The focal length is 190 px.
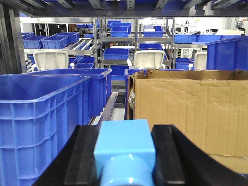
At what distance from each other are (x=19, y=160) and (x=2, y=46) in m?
0.705

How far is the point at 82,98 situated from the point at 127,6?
50.6 cm

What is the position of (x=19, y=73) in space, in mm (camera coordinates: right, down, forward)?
(-511, -72, 943)

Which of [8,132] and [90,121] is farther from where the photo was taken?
[90,121]

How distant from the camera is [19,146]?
0.308 meters

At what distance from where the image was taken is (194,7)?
3.086 feet

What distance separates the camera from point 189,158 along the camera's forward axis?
0.268 ft

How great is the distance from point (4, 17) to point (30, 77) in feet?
1.277

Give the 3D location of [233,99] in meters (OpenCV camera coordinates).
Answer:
(0.212, 0.022, 0.372)

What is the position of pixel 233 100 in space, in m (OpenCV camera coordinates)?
(0.212, 0.024, 0.372)

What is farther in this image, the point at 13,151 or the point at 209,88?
the point at 209,88

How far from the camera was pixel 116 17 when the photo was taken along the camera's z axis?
0.933 meters

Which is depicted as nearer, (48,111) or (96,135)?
(96,135)

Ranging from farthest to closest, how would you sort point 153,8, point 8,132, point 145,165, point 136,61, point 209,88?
point 136,61, point 153,8, point 209,88, point 8,132, point 145,165

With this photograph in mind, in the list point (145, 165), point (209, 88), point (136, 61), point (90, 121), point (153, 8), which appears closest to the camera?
point (145, 165)

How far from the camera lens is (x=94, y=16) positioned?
92.6cm

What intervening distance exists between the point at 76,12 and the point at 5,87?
475 mm

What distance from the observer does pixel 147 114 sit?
40.5 centimetres

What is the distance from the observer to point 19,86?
68.8 cm

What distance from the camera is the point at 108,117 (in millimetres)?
708

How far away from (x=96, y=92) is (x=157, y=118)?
36.1cm

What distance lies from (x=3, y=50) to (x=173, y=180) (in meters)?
0.965

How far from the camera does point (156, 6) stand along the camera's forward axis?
869 millimetres
